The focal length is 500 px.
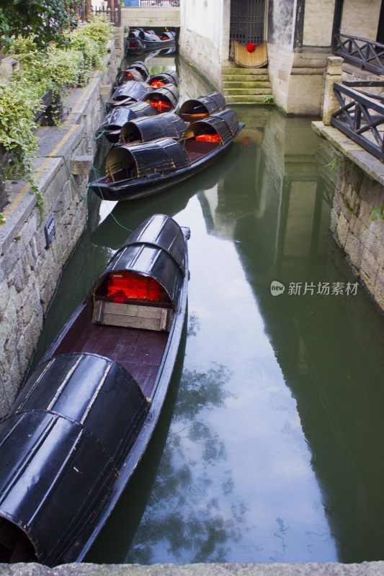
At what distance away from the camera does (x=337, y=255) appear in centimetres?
855

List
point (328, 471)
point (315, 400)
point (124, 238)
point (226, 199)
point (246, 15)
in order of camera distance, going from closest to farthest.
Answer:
point (328, 471)
point (315, 400)
point (124, 238)
point (226, 199)
point (246, 15)

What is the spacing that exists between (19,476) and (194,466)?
207 cm

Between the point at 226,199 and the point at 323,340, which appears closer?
the point at 323,340

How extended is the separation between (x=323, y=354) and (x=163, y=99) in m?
12.7

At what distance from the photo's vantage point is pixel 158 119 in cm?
1204

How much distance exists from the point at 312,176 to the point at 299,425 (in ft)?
27.5

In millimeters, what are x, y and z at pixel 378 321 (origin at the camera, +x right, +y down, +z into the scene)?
(2569, 461, 6906)

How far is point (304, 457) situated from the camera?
506 cm

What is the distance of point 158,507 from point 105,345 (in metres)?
2.06

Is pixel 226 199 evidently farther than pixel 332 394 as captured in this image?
Yes

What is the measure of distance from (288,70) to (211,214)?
27.1 feet

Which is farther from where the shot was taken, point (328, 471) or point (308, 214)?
point (308, 214)

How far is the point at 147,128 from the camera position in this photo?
38.4 ft

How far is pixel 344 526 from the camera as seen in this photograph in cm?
439

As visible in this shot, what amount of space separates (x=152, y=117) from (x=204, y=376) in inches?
316

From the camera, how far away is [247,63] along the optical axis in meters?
19.0

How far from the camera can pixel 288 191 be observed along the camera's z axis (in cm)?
1166

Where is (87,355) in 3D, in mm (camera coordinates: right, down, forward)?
(-880, 568, 4227)

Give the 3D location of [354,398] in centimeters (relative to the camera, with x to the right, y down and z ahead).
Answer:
(191, 130, 588)

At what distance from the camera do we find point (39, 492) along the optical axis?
328 cm

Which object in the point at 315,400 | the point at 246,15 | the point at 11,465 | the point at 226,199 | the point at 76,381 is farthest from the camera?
the point at 246,15

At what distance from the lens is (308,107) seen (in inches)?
659
